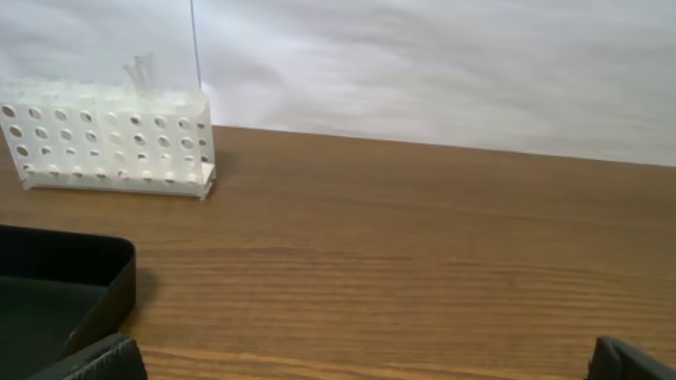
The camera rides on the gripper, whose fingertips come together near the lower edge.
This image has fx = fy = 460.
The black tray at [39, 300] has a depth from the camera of 12.9 inches.
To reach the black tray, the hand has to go left.
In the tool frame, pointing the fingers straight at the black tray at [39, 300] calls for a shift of 9.3 inches to the left and 5.1 inches down.
